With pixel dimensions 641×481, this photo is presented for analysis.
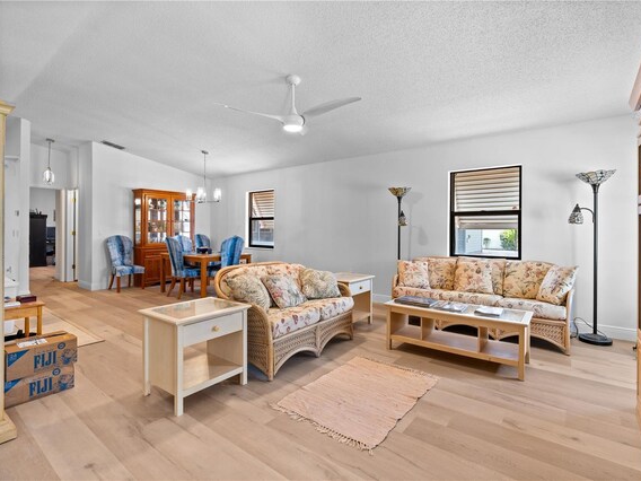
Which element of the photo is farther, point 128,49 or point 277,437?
point 128,49

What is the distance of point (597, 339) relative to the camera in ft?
12.1

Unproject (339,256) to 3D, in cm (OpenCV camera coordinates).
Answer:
(33, 29, 613)

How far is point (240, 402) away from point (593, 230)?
13.7ft

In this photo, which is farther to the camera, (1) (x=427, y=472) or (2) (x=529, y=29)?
(2) (x=529, y=29)

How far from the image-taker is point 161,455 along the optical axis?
6.16ft

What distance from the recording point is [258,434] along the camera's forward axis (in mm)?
2078

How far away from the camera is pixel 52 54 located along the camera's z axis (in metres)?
3.59

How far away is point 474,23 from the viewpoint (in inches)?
101

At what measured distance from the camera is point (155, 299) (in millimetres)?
5748

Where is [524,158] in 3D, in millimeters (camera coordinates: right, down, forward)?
(2590, -1040, 4386)

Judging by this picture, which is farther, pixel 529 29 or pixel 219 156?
pixel 219 156

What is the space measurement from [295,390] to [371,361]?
0.86 metres

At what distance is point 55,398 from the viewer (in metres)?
2.52

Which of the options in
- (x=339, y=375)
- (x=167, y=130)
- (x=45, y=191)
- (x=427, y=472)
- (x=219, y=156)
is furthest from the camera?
(x=45, y=191)

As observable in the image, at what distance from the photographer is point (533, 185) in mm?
4335

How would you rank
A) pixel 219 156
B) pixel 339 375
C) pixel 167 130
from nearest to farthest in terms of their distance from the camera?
pixel 339 375 < pixel 167 130 < pixel 219 156

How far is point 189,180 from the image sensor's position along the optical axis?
8.13 metres

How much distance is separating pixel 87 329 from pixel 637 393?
5.27m

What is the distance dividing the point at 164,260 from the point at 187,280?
0.60 metres

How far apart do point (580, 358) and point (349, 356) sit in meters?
2.23

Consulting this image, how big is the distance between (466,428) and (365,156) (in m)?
4.42

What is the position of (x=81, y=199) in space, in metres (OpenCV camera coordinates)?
(-4.70, -0.81, 6.85)
